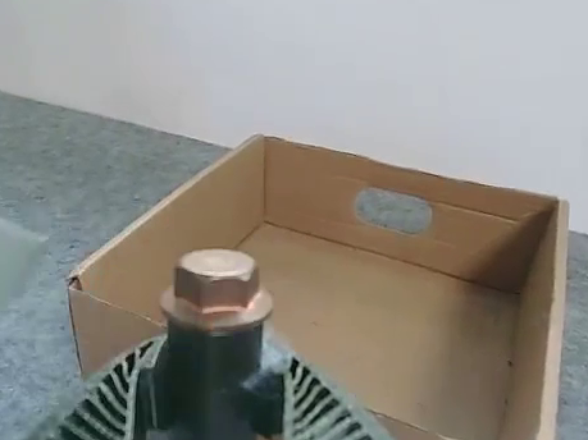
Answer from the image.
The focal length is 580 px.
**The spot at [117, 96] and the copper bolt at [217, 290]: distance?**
around 48.5cm

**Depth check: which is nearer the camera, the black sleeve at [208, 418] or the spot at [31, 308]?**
the black sleeve at [208, 418]

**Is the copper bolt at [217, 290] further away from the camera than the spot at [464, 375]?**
no

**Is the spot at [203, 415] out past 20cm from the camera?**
no

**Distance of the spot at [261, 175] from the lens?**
around 39.0cm

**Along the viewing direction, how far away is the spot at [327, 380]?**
around 10.8cm

